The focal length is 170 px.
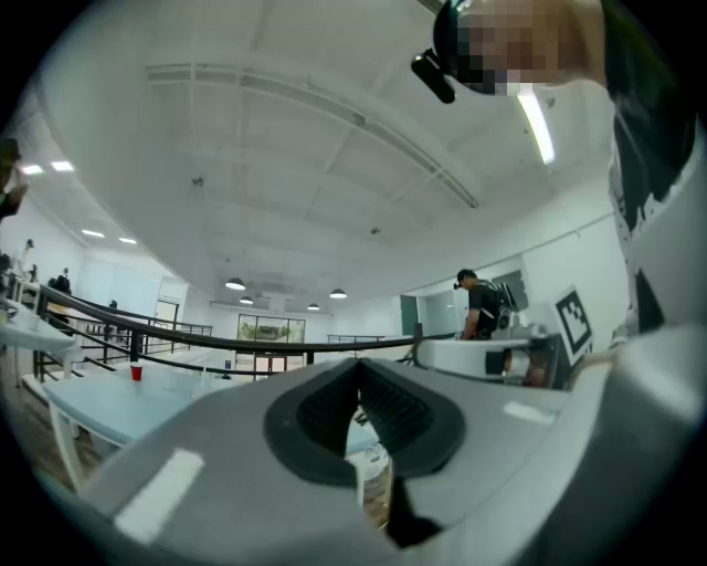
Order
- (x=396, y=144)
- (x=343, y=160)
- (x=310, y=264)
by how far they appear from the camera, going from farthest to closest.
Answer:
(x=310, y=264) → (x=343, y=160) → (x=396, y=144)

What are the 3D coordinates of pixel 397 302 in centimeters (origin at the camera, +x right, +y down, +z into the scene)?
(153.8, 80.9, 588.2)

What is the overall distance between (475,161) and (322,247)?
15.049ft

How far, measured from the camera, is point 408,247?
16.266 ft

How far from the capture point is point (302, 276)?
718.1cm

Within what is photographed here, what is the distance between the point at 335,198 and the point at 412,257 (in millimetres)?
2798

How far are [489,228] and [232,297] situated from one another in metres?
9.643

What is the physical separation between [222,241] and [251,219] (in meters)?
1.642

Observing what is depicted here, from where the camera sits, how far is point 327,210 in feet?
12.560

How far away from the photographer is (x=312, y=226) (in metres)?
4.349

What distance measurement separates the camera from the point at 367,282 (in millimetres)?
6458

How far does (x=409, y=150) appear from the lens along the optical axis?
6.969 feet

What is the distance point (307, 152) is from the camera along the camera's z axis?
237.0 cm

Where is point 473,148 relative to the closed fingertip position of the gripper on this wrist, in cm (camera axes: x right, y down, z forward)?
(197.0, -224.7, 187.3)

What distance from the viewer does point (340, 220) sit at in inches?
164.69

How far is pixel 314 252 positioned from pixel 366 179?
3.214m

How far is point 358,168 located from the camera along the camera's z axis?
9.022 feet

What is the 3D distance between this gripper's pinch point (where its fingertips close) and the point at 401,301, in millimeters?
6063

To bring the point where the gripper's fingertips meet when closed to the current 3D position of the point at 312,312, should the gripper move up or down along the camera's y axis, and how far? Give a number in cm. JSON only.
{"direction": "down", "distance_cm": 143.8}

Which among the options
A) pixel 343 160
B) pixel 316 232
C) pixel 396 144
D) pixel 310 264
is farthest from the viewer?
pixel 310 264

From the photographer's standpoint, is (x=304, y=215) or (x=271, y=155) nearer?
(x=271, y=155)

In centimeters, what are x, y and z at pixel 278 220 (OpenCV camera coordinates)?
(-199.2, -157.0, 402.8)

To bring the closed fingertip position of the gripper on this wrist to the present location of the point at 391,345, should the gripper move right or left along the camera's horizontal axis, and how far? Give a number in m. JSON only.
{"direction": "right", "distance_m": 0.417}

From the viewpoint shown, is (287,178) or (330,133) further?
(287,178)

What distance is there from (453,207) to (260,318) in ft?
26.416

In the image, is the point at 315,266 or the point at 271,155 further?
the point at 315,266

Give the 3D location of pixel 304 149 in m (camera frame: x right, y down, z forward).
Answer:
(-0.847, -2.198, 2.321)
